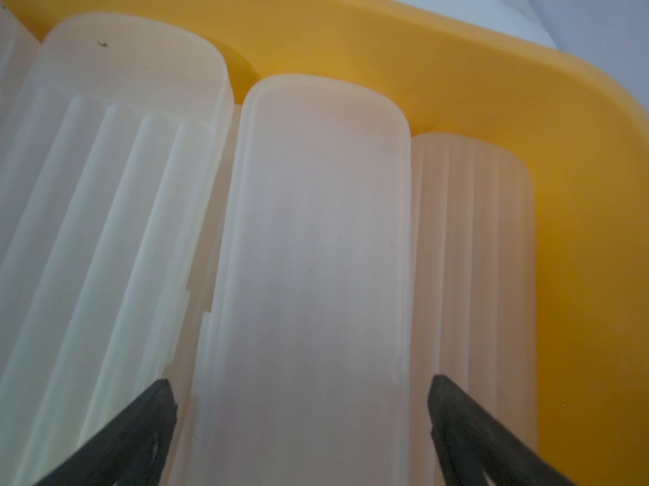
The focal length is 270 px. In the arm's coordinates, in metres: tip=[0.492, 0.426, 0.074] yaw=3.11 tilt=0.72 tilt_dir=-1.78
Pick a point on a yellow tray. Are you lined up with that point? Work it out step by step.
Yellow tray: at (471, 82)
Going straight down, the gripper lands at: (293, 382)
Error right in the picture ≈ 0.077 m
Error up in the picture ≈ 0.122 m
Picture right, in the arm's axes = (cos(yaw), sin(yaw)) = (cos(3.11), sin(3.11)) = (-1.000, 0.032)
Picture up, in the arm's axes = (-sin(yaw), cos(yaw)) = (-0.032, -1.000)
Move = error right × picture right + error up × picture up = 0.077 × (-1.000, 0.032) + 0.122 × (-0.032, -1.000) = (-0.081, -0.120) m
New position = tip + move = (0.492, 0.426) + (-0.081, -0.120) = (0.411, 0.306) m
Length of the move = √((-0.081)² + (-0.120)²) = 0.145 m
Lined up (within 0.02 m)? 0.145 ≥ 0.02, so no
